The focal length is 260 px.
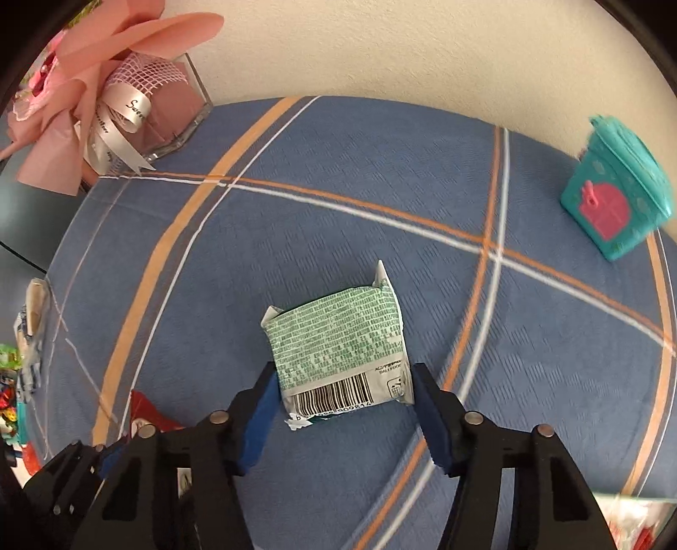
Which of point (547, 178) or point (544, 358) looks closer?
point (544, 358)

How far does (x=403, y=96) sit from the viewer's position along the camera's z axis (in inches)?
8.60

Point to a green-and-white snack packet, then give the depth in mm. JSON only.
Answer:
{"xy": [342, 351], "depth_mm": 102}

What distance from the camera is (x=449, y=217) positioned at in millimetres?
144

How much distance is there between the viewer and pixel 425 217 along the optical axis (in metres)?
0.145

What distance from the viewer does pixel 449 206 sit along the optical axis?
14.6 cm

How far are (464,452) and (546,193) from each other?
19.5 cm

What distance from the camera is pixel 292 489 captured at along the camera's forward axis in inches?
4.19

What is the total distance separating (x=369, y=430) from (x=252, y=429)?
60 mm

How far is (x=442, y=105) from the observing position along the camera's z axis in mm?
209

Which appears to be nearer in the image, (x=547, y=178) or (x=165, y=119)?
(x=547, y=178)

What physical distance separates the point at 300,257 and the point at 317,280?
0.71 inches

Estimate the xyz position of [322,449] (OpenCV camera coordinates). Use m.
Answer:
(-0.010, 0.075, 0.113)

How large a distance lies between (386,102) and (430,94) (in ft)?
0.183

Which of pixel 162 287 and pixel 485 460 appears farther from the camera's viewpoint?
pixel 162 287

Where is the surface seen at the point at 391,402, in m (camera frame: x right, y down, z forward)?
(0.023, 0.050, 0.116)

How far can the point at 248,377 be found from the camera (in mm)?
129

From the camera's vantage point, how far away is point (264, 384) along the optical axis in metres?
0.096

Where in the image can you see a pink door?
[615, 200]
